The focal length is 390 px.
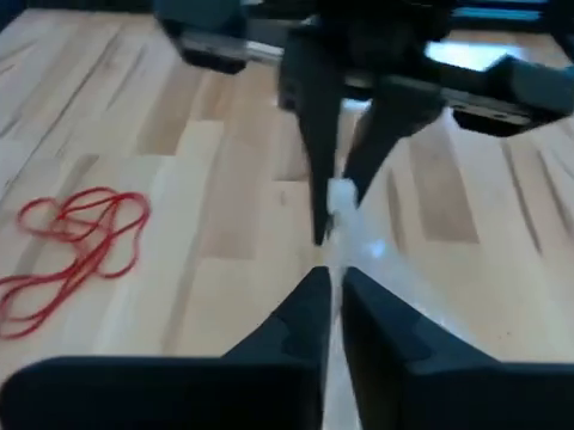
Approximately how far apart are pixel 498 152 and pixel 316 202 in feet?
0.91

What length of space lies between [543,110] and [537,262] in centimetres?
17.4

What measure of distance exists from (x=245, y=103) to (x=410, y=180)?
0.19 m

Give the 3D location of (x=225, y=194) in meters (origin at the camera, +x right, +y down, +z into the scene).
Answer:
(-0.052, -0.018, 0.334)

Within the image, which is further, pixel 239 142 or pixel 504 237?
pixel 239 142

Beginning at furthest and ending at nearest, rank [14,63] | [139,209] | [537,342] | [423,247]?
1. [14,63]
2. [139,209]
3. [423,247]
4. [537,342]

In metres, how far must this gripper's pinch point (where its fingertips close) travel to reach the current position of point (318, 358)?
0.05

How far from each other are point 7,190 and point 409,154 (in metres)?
0.36

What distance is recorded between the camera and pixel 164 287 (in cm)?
27.8

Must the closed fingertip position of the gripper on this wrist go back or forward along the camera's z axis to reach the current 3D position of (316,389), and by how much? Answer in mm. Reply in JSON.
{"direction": "back", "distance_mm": 70}

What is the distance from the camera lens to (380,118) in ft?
0.55

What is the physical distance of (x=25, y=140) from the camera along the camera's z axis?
37.6 cm

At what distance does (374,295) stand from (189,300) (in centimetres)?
21.1

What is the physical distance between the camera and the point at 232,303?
0.27 meters

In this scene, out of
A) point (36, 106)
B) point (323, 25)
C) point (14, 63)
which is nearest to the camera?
point (323, 25)

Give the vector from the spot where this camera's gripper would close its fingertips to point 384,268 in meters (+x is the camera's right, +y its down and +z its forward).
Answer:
(0.059, 0.020, 0.178)

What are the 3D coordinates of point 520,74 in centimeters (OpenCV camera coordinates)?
(9.9, -5.9, 15.9)

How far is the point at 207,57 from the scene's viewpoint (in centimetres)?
19.1

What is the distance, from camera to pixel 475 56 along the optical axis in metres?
0.48

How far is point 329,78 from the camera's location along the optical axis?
6.53 inches

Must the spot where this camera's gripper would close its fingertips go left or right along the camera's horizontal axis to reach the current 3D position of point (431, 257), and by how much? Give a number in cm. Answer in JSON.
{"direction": "right", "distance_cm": 9.7}

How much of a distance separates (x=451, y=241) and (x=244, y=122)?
0.751 ft

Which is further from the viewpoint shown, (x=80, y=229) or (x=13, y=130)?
(x=13, y=130)

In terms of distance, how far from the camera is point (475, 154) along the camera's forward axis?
36.8cm

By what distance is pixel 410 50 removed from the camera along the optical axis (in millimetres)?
166

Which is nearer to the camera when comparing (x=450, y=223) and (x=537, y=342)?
(x=537, y=342)

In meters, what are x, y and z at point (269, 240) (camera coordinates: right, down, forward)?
(-0.013, 0.020, 0.303)
